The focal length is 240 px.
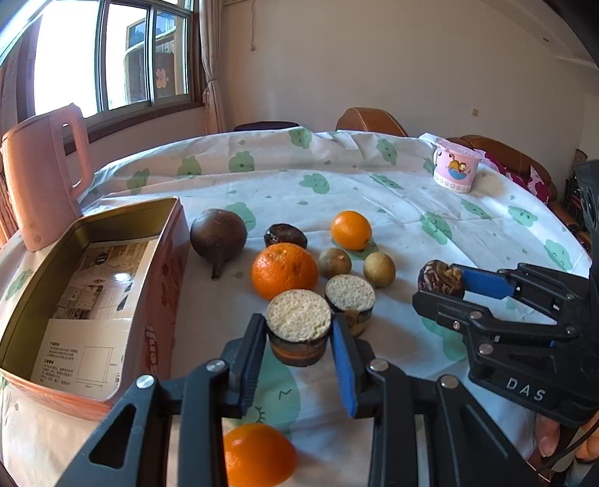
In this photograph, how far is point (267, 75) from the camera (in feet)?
6.626

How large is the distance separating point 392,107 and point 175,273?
2.671m

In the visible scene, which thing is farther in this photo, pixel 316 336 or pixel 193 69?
pixel 193 69

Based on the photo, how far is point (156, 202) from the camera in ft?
0.683

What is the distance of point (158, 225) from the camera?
8.86 inches

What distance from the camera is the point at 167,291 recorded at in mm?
147

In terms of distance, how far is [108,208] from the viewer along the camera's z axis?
11.66 inches

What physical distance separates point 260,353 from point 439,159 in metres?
0.476

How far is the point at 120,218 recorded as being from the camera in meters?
0.207

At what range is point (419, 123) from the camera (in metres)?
2.157

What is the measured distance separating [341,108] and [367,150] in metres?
2.173

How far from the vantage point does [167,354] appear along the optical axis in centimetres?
12.2

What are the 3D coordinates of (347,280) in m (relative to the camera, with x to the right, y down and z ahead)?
(0.031, 0.023, 0.151)

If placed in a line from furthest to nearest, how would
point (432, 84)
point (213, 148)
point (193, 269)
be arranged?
point (432, 84) > point (213, 148) > point (193, 269)

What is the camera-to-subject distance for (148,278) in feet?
0.401

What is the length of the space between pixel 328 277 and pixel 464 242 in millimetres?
190

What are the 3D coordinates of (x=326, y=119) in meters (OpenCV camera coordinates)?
(0.281, -1.322, 2.283)

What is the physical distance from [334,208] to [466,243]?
174mm

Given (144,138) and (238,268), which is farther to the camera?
(144,138)

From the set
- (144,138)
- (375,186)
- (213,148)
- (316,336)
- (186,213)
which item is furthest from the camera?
(144,138)

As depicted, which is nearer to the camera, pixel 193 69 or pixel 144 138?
pixel 144 138

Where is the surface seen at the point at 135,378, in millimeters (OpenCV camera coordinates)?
(-77, 62, 78)

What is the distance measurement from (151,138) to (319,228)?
166.9cm
